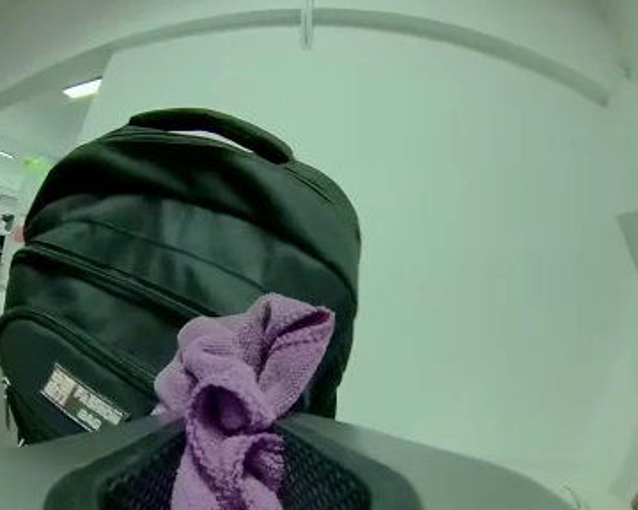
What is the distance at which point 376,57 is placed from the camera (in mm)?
860

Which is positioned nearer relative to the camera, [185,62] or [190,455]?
[190,455]

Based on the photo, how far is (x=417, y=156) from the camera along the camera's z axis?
811mm

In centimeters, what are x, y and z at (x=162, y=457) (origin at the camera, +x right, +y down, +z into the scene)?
(-4.3, 6.2, 5.7)

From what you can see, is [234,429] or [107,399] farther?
[107,399]

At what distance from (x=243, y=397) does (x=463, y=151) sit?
0.947 metres

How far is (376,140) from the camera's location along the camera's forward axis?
2.692 feet

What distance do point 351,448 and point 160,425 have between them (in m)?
0.063

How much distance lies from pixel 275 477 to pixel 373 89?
3.301 ft

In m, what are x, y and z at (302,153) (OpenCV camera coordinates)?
(-0.043, -0.317, 0.822)

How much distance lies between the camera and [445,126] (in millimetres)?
821

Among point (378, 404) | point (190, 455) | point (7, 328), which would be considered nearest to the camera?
point (190, 455)

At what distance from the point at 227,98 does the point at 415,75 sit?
0.648m

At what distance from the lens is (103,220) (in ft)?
0.491

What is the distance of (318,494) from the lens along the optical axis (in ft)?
0.208

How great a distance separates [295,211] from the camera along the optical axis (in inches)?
6.14

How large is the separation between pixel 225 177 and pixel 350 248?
90 mm

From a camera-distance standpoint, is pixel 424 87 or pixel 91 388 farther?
pixel 424 87

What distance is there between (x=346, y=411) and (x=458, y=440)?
14.34 inches

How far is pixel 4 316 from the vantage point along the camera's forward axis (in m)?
0.098

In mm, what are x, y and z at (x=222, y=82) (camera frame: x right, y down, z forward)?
(-320, -658, 871)

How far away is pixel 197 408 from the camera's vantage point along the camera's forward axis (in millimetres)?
75

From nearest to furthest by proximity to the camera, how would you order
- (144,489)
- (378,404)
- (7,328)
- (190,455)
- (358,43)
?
(144,489)
(190,455)
(7,328)
(378,404)
(358,43)
